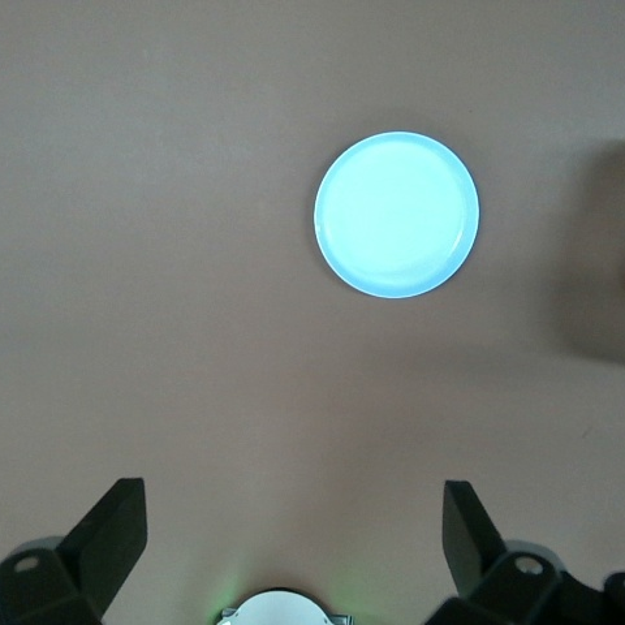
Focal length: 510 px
width (the light blue plate) (inches) = 7.2
